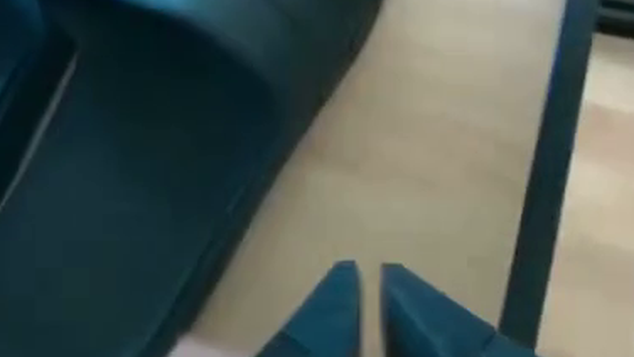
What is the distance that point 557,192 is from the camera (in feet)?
0.560

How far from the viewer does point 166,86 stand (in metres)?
0.213

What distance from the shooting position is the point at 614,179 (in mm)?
345

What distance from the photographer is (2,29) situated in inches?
8.74

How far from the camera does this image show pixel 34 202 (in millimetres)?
202

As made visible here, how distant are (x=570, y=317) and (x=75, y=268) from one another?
10.77 inches

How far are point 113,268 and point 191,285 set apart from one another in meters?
0.028

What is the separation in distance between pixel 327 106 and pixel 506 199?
0.080 metres

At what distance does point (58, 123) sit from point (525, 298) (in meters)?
0.180

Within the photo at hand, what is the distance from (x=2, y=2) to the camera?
21.9cm

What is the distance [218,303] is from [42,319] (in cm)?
5.9

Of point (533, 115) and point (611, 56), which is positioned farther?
point (611, 56)

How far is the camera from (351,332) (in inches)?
2.90

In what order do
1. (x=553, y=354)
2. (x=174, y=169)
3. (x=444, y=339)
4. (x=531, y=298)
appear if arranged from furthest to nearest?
(x=553, y=354) > (x=174, y=169) > (x=531, y=298) > (x=444, y=339)

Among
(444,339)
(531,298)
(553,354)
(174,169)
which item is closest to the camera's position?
(444,339)

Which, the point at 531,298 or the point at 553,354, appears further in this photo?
the point at 553,354

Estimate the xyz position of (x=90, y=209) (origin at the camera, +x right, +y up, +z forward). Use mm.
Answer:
(-82, -11, 199)

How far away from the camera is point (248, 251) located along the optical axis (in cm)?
21.2

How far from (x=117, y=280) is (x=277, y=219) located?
0.203 feet

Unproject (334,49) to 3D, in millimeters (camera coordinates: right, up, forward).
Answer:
(7, 49, 212)

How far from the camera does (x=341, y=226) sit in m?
0.209

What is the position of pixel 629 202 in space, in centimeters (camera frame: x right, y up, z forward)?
(19.7, -1.5, 33.9)

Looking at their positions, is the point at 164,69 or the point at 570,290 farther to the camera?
the point at 570,290
